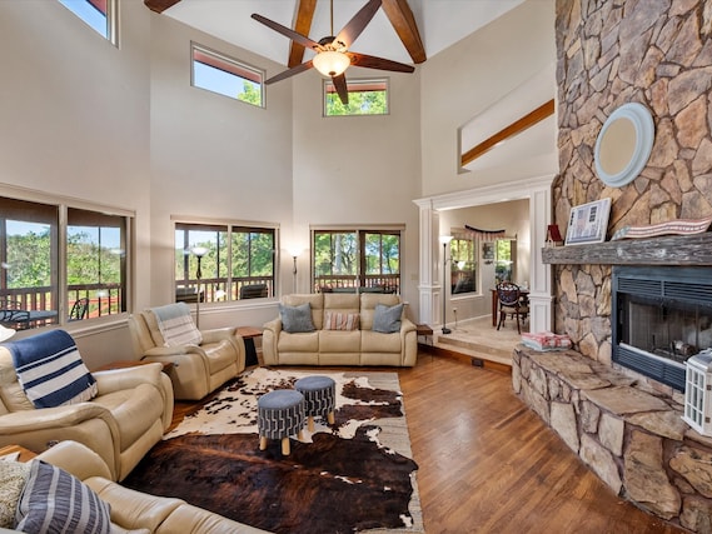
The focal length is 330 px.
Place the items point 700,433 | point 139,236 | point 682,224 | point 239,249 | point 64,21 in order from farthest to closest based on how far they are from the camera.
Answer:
1. point 239,249
2. point 139,236
3. point 64,21
4. point 682,224
5. point 700,433

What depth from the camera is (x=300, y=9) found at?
4.72 m

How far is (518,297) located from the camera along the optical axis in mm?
5684

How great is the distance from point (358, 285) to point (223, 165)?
3133 millimetres

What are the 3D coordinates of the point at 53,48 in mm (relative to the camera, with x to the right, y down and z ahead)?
(-2966, -2142, 3158)

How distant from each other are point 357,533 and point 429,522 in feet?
1.40

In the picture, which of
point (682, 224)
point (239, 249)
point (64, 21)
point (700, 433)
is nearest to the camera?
point (700, 433)

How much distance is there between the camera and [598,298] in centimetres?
328

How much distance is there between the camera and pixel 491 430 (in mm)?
2887

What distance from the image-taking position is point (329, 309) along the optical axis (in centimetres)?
504

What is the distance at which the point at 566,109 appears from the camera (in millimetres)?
3809

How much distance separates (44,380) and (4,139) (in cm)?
211

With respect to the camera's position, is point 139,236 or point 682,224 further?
point 139,236

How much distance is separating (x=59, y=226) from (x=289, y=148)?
371cm

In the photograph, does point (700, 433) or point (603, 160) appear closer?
point (700, 433)

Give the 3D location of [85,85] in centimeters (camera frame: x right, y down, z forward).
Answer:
(-295, -197, 352)

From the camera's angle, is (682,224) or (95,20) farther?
(95,20)

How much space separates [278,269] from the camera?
237 inches

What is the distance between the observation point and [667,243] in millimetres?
2297

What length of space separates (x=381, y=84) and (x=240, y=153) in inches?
114

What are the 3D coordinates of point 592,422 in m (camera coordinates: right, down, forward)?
(1.69, 1.11, 2.37)

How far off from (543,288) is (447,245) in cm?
230

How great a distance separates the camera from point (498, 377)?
4.19 meters
